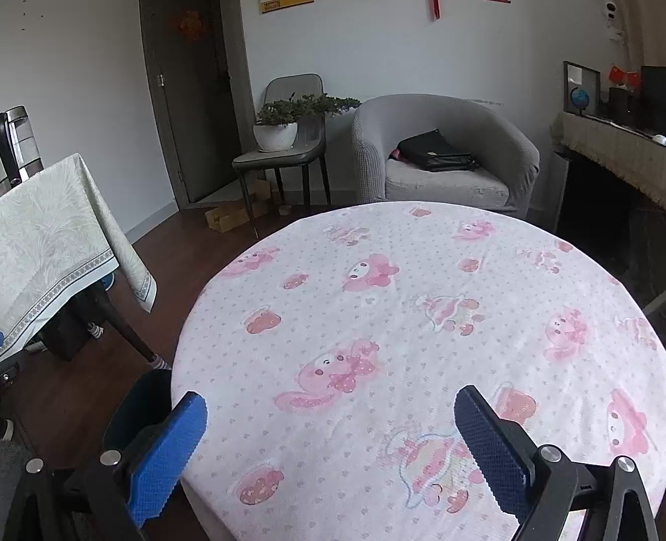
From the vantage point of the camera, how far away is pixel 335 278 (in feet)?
1.021

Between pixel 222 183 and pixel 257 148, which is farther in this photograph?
pixel 222 183

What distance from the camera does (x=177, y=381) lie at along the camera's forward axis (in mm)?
212

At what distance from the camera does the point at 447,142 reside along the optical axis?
1.341m

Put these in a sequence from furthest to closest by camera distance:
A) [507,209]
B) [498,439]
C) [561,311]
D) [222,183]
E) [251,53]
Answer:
[222,183] > [251,53] > [507,209] > [561,311] > [498,439]

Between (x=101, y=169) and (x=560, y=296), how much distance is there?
7.488 ft

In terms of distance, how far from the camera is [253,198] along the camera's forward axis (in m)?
1.902

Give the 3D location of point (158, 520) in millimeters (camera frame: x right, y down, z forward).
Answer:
(-419, 577, 466)

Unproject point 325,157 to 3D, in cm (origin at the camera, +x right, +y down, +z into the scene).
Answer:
(-3.9, -65.2, 170.7)

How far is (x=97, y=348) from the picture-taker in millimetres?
991

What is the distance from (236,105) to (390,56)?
181.7 centimetres

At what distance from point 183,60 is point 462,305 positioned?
2.763 meters

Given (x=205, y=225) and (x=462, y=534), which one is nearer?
(x=462, y=534)

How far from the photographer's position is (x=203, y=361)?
22.8cm

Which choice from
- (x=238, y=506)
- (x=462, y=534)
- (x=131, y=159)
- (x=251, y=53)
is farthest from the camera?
(x=131, y=159)

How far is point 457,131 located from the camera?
1298 mm

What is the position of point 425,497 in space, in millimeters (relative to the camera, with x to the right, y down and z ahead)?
(51, 120, 129)

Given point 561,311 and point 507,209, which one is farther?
point 507,209

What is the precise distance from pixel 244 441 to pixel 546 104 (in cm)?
184.8

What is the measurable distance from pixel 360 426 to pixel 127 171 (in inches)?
90.41

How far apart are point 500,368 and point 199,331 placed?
253 mm

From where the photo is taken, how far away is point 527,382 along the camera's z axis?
18.1cm

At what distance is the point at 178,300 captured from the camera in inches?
47.99
